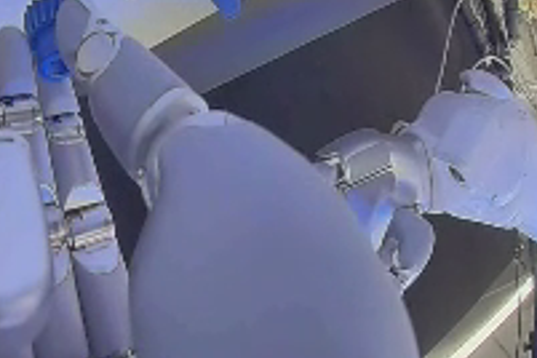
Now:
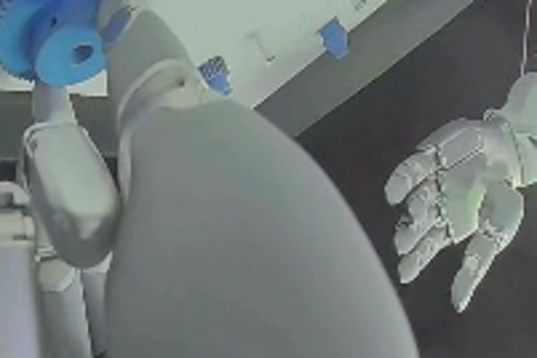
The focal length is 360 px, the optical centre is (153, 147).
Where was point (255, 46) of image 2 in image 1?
out of view
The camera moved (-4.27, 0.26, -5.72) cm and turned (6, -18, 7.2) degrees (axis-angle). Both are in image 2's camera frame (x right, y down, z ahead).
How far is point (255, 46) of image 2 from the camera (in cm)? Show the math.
Same point in image 1: out of view, so can't triangulate
Estimated depth ≈ 25.1 cm
